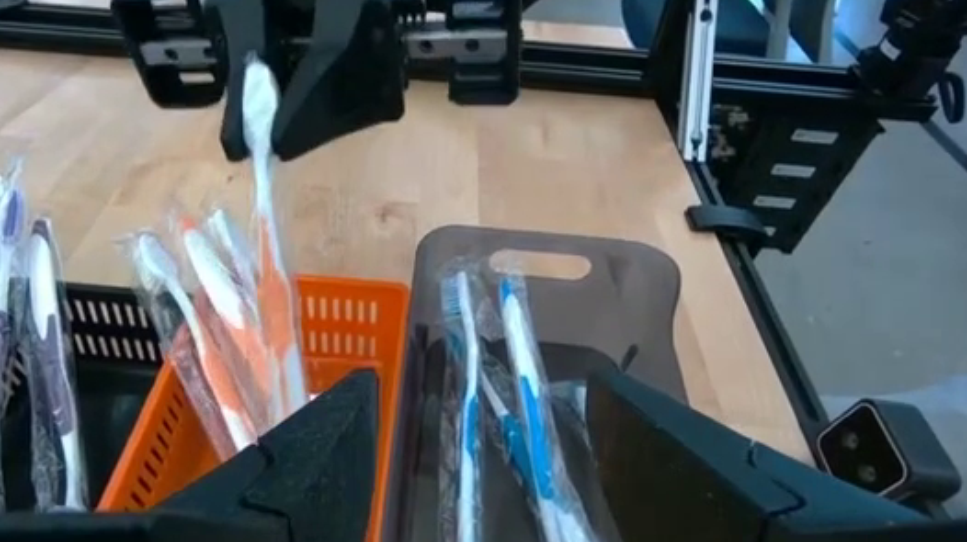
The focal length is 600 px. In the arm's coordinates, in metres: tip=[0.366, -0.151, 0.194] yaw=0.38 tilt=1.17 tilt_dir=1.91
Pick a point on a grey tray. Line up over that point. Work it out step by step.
Grey tray: at (557, 278)
Going straight down, the gripper lands: below the picture
Offset right in the picture: about 0.079 m
Offset up in the picture: about 0.183 m
Picture right, in the arm's axes = (cos(yaw), sin(yaw)) = (cos(0.38), sin(0.38)) = (0.929, 0.371)
Picture up, in the arm's axes = (-sin(yaw), cos(yaw)) = (-0.371, 0.929)
Move = offset right * picture right + offset up * picture up = 0.079 * (0.929, 0.371) + 0.183 * (-0.371, 0.929) = (0.005, 0.199) m
New position = tip + move = (0.366, -0.151) + (0.005, 0.199) = (0.371, 0.048) m
Length of the move = sqrt(0.005^2 + 0.199^2) = 0.199 m
Lined up before moving (within 0.02 m)? 0.199 >= 0.02, so no
